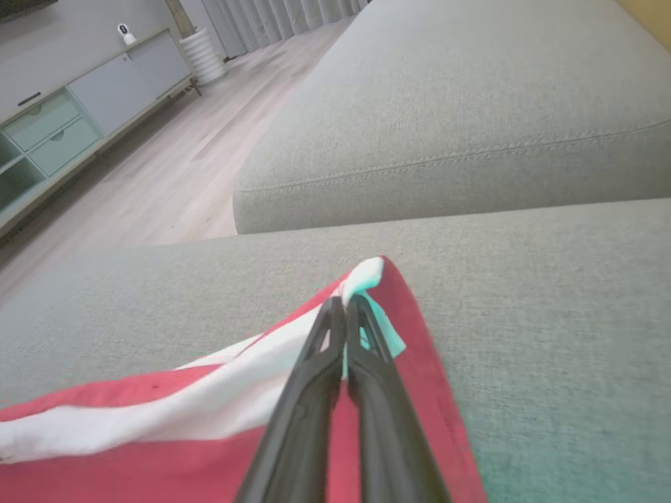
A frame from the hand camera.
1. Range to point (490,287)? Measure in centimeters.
17.2 centimeters, roughly.
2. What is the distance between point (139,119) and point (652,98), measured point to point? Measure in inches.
That's roughly 106.0 inches.
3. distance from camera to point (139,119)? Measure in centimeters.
235.2 centimeters from the camera.
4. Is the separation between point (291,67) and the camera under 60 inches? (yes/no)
No.
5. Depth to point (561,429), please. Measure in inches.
Roughly 4.4 inches from the viewpoint.
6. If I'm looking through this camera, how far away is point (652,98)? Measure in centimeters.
The camera is 30.7 centimeters from point (652,98).
